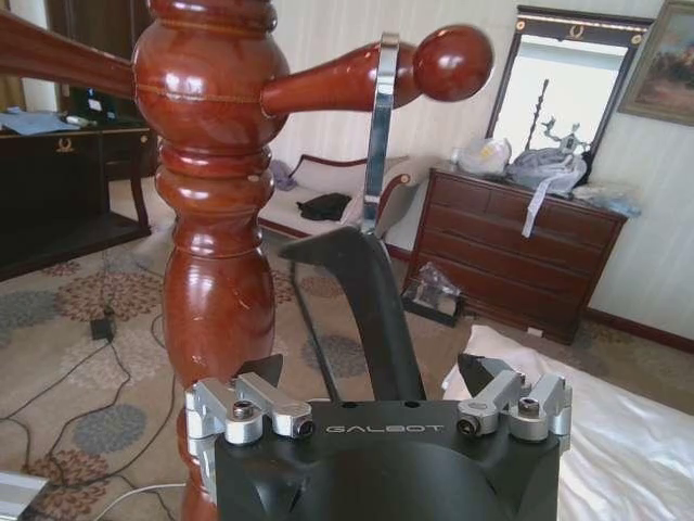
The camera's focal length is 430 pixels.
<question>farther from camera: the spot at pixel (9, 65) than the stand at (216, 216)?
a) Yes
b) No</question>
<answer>b)</answer>
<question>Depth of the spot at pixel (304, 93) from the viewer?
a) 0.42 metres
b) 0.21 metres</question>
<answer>b)</answer>
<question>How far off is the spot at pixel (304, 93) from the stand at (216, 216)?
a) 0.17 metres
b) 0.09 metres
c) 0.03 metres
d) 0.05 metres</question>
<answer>b)</answer>
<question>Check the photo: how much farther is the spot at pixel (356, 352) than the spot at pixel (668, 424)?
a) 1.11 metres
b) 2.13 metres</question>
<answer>a)</answer>
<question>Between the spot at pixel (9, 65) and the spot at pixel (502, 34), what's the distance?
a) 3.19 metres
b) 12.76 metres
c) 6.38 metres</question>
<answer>a)</answer>
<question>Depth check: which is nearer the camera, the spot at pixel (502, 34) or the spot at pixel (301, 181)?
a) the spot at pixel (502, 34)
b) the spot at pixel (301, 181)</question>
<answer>a)</answer>
